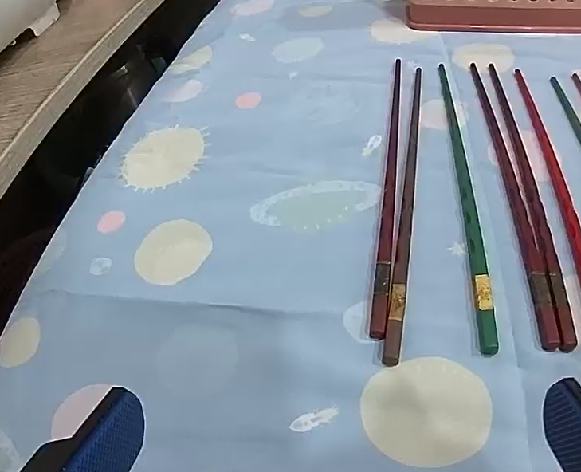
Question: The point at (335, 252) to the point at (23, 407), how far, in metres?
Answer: I'd say 0.189 metres.

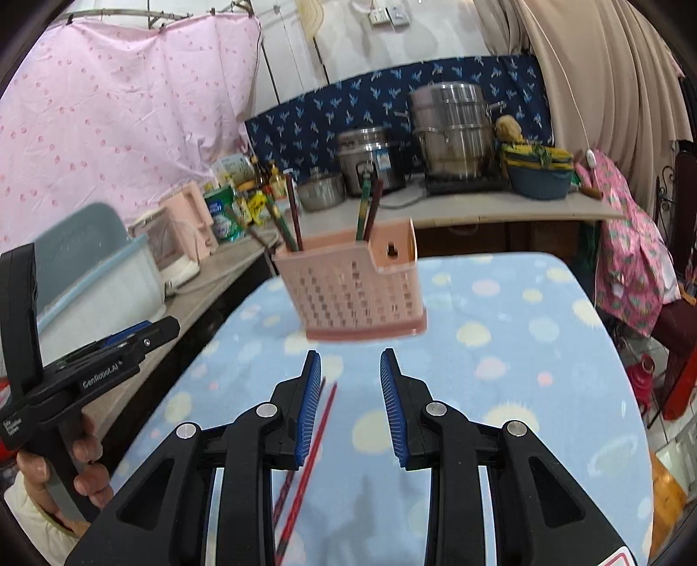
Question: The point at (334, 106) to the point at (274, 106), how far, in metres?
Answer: I'd say 0.385 metres.

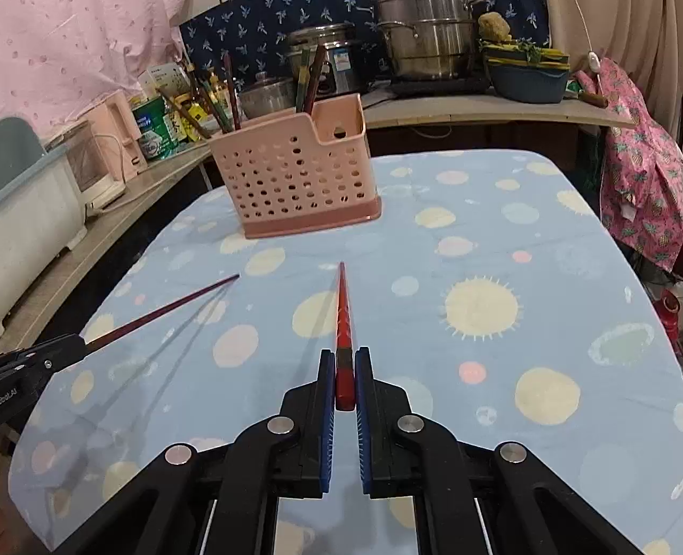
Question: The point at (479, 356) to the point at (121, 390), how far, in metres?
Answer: I'd say 0.335 metres.

